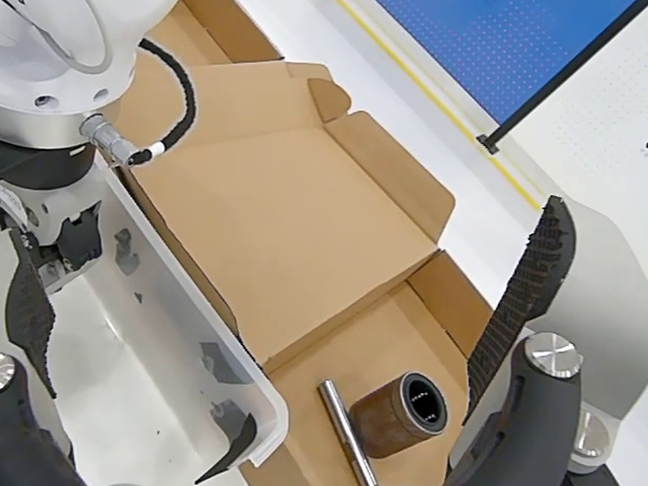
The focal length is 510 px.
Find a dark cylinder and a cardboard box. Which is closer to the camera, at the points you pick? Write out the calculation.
Dark cylinder: at (405, 414), depth: about 38.2 cm
Cardboard box: at (299, 215), depth: about 48.7 cm
Compare the depths: 38.2 < 48.7
Answer: dark cylinder
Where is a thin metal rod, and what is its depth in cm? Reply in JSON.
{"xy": [331, 398], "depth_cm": 42.9}
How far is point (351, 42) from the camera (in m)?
2.674
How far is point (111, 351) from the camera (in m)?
0.370
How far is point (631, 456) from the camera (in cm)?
168.6
